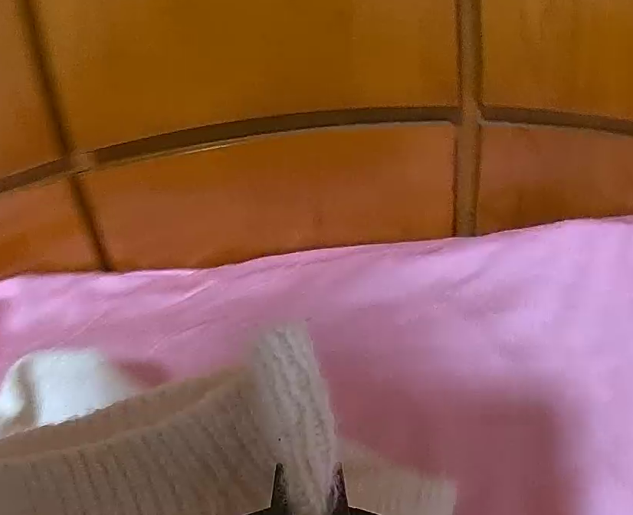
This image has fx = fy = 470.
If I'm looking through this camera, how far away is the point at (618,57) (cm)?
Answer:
The distance from the camera to the point at (618,57) is 36.9cm.
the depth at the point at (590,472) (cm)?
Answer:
Measured from the camera, the point at (590,472) is 23.7cm away.
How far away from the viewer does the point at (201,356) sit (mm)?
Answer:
The point at (201,356) has a depth from the camera of 350mm.
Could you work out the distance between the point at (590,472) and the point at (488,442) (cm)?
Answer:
Measured point to point, the point at (590,472) and the point at (488,442) are 7.2cm apart.
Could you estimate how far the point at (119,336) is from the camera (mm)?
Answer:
From where the picture was taken, the point at (119,336) is about 385mm away.
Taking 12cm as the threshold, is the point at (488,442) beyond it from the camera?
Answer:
yep
